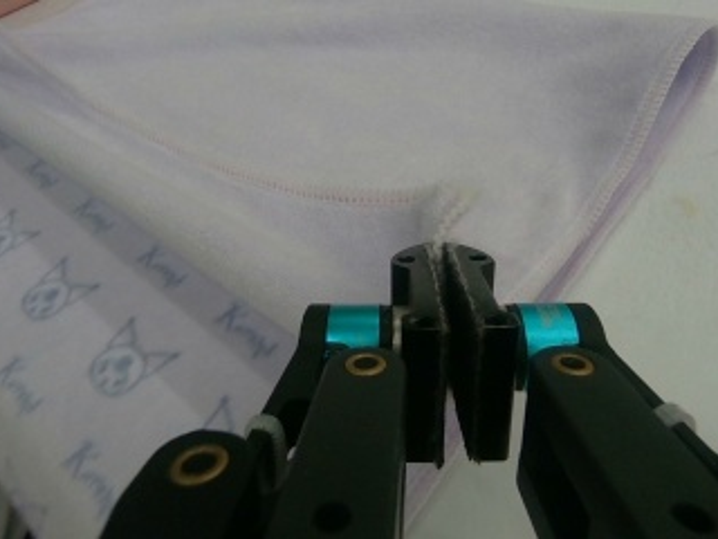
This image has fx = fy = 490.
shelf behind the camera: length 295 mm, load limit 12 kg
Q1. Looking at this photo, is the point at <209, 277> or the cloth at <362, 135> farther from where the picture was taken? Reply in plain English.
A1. The cloth at <362, 135>, it's more distant.

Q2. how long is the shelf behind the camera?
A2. 295 mm

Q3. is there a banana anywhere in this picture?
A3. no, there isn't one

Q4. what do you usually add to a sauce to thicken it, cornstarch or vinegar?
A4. cornstarch

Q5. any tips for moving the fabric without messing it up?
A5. lift it slowly with a gentle grip so the stitching doesn't get pulled.

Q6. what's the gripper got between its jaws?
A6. it's pinching a bit of the pale lavender fabric near a seam.

